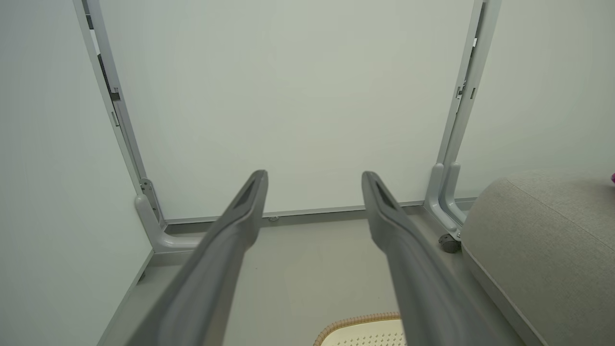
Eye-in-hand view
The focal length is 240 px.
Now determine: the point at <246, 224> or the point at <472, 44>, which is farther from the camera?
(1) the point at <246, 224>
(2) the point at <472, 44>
(2)
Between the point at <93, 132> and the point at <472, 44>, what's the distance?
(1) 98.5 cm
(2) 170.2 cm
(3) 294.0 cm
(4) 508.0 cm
(1)
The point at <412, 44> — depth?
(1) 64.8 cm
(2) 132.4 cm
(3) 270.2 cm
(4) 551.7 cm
(1)
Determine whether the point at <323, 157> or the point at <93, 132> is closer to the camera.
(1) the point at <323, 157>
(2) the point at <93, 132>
(2)
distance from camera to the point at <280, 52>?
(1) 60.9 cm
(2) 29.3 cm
(1)
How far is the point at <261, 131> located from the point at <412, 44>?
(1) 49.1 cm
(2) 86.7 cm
(1)
